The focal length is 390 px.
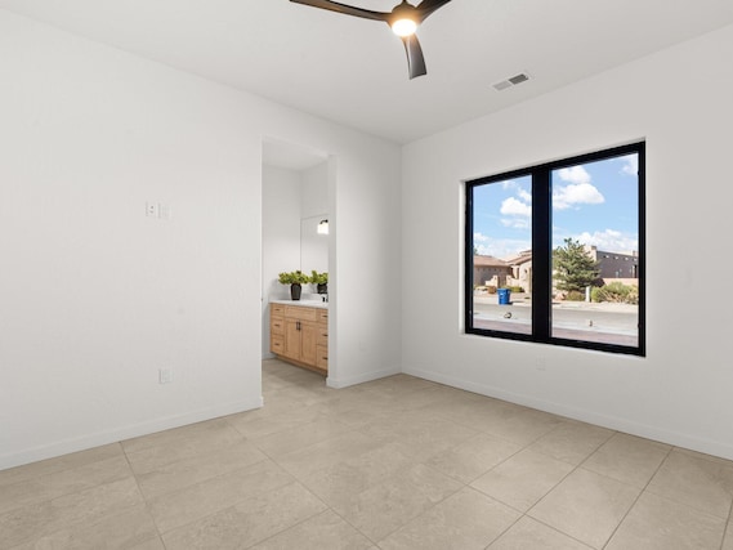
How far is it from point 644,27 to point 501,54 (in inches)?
36.0

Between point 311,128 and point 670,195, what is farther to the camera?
point 311,128

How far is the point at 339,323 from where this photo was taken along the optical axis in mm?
4347

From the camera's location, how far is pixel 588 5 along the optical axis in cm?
238

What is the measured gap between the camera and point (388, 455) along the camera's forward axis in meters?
2.65

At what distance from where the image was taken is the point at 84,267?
284cm

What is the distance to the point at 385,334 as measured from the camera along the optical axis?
15.6ft

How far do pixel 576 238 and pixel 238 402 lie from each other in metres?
3.36

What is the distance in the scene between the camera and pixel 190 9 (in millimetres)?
2529

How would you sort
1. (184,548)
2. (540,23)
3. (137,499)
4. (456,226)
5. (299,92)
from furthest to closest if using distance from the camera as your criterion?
(456,226) > (299,92) > (540,23) > (137,499) > (184,548)

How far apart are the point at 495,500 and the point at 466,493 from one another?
15 centimetres

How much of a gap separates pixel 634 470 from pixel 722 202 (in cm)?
185

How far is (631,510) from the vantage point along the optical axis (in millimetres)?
1972

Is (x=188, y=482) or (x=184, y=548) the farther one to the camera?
(x=188, y=482)

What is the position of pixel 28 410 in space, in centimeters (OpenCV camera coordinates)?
(-218, 88, 264)

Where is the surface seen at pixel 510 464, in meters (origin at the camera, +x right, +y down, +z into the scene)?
(0.92, 1.21, 2.49)

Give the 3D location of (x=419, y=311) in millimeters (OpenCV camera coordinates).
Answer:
(639, 434, 4713)

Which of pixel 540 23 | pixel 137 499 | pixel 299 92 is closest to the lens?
pixel 137 499

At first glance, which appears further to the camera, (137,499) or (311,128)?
(311,128)

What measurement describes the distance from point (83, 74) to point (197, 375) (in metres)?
2.38

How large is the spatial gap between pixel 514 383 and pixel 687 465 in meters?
1.44

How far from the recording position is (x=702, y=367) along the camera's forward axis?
263cm

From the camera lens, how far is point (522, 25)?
2581 mm
